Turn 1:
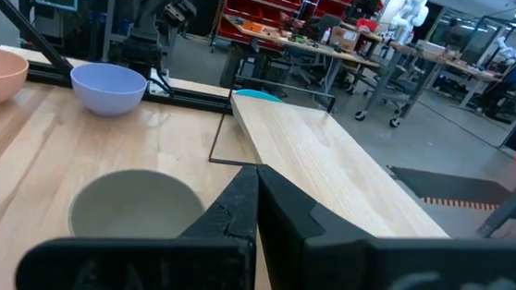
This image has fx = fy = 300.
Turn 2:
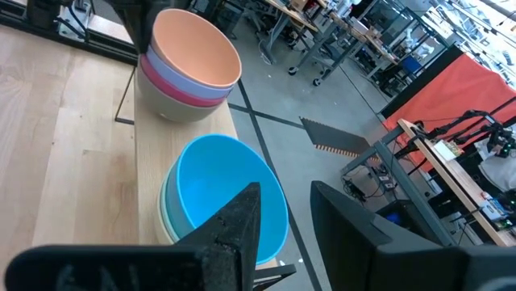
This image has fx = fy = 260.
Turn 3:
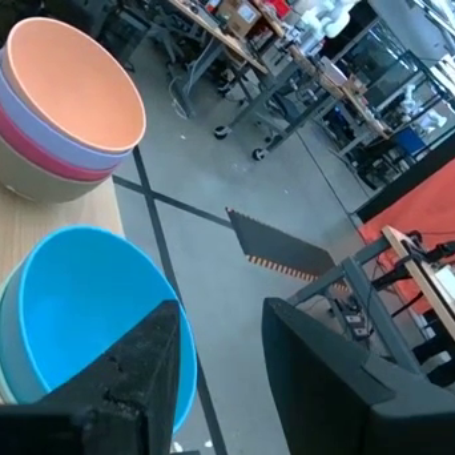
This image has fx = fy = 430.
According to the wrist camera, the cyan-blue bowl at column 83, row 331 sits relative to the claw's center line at 12.8 centimeters down.
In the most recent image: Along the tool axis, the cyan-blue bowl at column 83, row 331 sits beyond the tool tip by 19.6 centimeters.
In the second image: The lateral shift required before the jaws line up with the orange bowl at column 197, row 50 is 11.4 centimeters left.
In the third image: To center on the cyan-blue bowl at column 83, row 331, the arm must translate left.
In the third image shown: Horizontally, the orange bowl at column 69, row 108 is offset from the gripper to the left.
